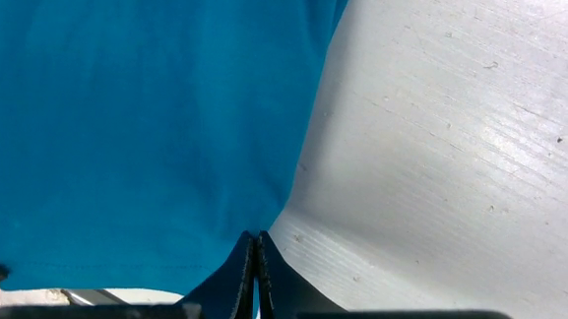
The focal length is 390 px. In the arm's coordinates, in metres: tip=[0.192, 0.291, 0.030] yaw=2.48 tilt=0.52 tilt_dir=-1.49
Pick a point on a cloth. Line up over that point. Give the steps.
Cloth: pixel (140, 78)
Where the gripper would land: (264, 221)
Gap right in the picture ≈ -0.047 m
Gap up in the picture ≈ 0.055 m
Picture right, in the arm's axes = (cos(yaw), sin(yaw)) = (cos(2.48), sin(2.48)) = (-0.789, 0.614)
Picture up, in the arm's axes = (-sin(yaw), cos(yaw)) = (-0.614, -0.789)
Move = gap right · picture right + gap up · picture up = -0.047 · (-0.789, 0.614) + 0.055 · (-0.614, -0.789) = (0.003, -0.072) m
Goal = tip + move = (0.192, 0.291) + (0.003, -0.072) = (0.195, 0.219) m
Length of the move = √(0.003² + (-0.072)²) = 0.072 m
Lined up before moving (within 0.02 m)? 0.072 ≥ 0.02, so no
